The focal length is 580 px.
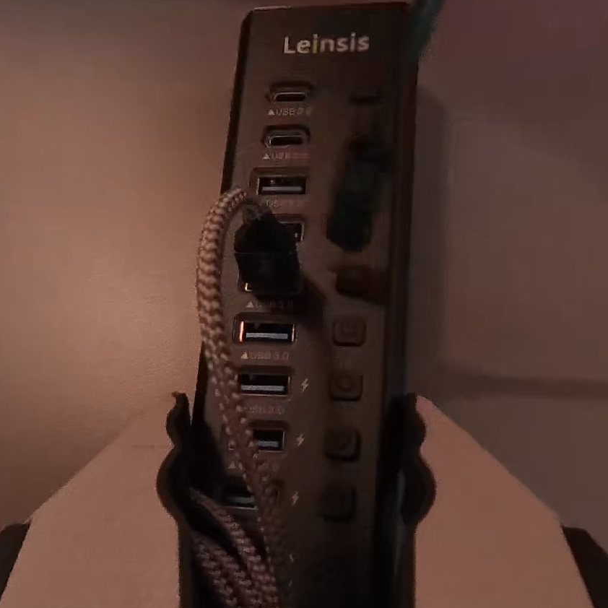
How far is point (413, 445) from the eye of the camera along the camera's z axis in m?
0.115

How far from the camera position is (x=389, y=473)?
5.06 inches

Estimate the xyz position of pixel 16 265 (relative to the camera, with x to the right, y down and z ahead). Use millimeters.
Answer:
(-90, -9, 189)

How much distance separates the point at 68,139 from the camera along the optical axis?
209mm

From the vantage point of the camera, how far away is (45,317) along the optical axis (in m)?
0.180

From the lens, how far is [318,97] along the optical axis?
6.64 inches

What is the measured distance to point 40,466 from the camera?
0.158 metres

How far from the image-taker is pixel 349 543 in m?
0.116

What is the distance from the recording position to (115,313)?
17.8cm

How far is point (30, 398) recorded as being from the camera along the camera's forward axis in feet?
0.550
